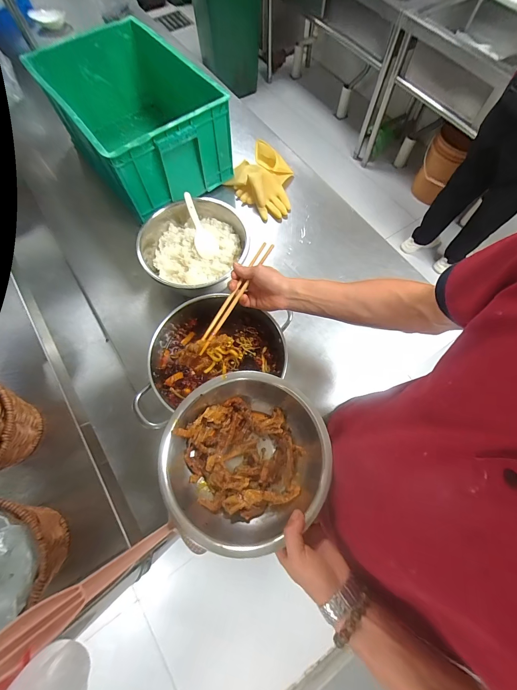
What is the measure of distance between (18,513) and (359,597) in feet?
1.265

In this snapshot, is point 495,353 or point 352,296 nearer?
point 495,353

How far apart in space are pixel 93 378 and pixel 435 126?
9.102ft

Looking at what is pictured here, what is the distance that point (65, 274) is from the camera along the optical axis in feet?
2.808

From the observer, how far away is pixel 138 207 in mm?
818

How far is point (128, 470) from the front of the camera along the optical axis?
2.108ft

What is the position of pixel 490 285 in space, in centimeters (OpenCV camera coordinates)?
(22.7, -5.8, 28.4)

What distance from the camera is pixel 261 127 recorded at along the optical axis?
3.428ft

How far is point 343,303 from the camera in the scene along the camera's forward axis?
49.2 cm

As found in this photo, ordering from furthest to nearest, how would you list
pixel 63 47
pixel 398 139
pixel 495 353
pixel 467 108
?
pixel 398 139
pixel 467 108
pixel 63 47
pixel 495 353

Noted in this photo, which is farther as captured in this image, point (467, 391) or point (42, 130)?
point (42, 130)

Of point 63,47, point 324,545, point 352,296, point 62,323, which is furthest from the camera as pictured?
point 63,47

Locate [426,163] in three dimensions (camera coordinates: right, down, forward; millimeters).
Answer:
(1109, -1202, 1922)

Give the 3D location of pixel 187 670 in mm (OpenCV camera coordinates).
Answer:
(-260, 1194, 1067)

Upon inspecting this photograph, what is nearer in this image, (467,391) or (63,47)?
(467,391)

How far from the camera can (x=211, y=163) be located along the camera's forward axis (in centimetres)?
85.7

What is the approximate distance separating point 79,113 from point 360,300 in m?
1.180

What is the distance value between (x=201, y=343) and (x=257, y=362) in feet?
0.618

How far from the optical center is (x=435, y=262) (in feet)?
6.201

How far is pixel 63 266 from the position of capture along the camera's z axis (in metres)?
0.881

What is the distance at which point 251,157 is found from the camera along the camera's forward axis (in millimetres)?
1036

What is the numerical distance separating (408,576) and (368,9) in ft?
9.031

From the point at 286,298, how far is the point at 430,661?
487mm
